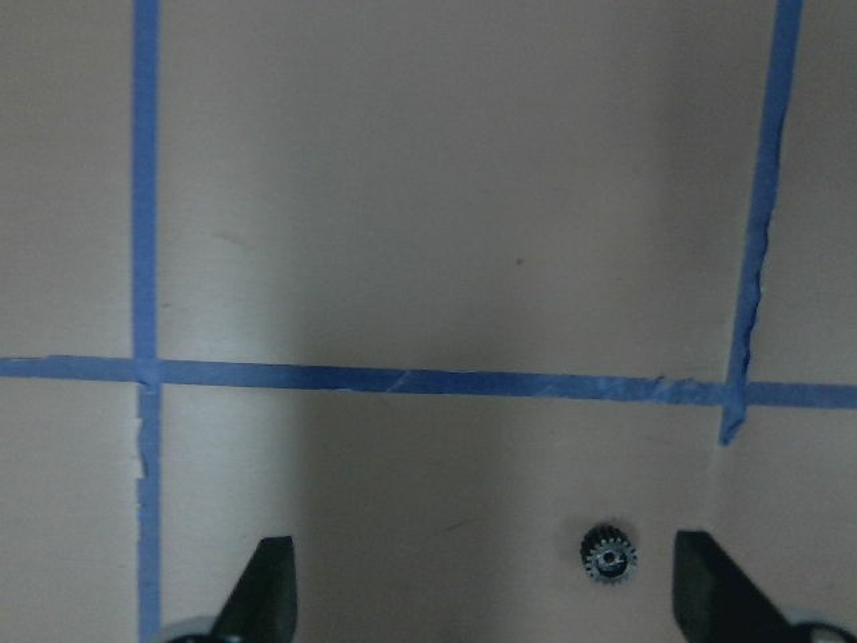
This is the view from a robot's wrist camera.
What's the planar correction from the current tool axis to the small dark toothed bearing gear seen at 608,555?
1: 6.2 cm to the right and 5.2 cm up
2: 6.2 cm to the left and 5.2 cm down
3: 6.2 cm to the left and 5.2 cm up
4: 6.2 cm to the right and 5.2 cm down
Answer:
4
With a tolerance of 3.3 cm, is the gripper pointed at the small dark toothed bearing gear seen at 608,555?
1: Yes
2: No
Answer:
2
